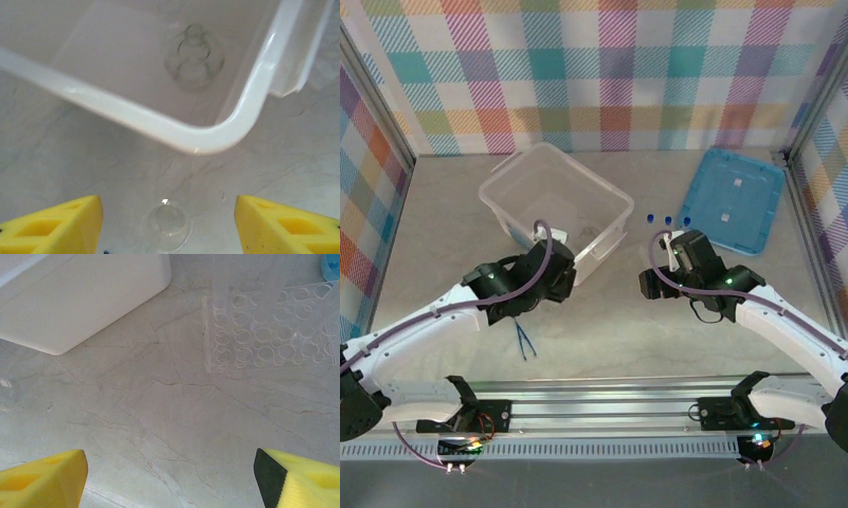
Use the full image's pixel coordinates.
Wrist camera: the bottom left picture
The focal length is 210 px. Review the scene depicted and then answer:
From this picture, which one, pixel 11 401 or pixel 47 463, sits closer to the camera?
pixel 47 463

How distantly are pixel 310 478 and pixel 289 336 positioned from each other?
193 mm

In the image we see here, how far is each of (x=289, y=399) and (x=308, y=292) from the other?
11.9 cm

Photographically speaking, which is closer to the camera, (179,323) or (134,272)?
(134,272)

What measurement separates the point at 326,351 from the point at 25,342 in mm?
312

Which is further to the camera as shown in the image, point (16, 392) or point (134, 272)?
point (16, 392)

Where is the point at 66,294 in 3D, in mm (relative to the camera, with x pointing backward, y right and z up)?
(-188, -91, 79)

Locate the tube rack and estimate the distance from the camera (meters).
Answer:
(270, 328), 0.228 meters

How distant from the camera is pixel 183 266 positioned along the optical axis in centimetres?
26.7

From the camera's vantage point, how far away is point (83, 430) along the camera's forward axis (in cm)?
24.8

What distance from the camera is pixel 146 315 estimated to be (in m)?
0.263

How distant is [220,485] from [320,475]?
0.157m

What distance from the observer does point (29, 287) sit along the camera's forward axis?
0.162 metres

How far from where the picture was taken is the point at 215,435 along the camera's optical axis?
21.8cm

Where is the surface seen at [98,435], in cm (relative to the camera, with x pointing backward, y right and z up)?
(-24.3, -8.1, -6.3)

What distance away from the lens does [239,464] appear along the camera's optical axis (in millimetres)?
209

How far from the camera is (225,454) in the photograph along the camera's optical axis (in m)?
0.213

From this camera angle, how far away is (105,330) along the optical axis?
0.270m
